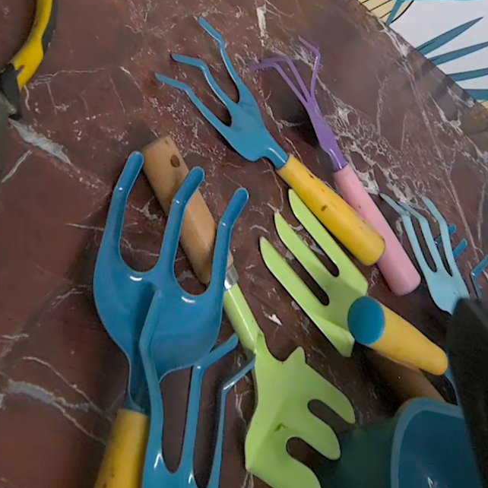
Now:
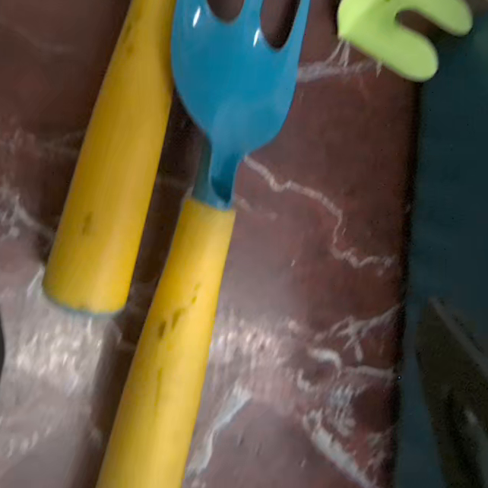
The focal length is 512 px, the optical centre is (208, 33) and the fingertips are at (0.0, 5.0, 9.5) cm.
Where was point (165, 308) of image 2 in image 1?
out of view
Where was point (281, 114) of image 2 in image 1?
out of view
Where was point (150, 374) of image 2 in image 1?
out of view
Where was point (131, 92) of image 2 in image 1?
out of view
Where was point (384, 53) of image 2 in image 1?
[281, 483]
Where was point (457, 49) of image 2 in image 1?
[331, 471]
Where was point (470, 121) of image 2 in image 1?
out of view
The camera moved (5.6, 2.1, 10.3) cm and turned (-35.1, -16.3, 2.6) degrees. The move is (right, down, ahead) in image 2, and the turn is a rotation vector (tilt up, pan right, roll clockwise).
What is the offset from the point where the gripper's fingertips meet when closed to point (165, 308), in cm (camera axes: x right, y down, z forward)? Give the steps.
Match in image 1: out of view, so can't triangulate
Depth by eye ≈ 15.6 cm
Right of the camera ≈ -1.3 cm
Down from the camera ≈ 7.9 cm
Offset = (right, down, depth) - fingertips = (-1.3, 7.9, 15.6) - (0.0, 5.0, 9.5) = (-1.3, 2.9, 6.1) cm
Between the fingers? no
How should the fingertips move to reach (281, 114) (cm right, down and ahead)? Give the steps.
Match in image 1: out of view, so can't triangulate
Depth by eye ≈ 18.7 cm
Right of the camera ≈ 2.7 cm
Down from the camera ≈ 2.8 cm
Offset = (right, down, depth) - fingertips = (2.7, 2.8, 18.7) - (0.0, 5.0, 9.5) = (2.7, -2.2, 9.2) cm
Between the fingers? no
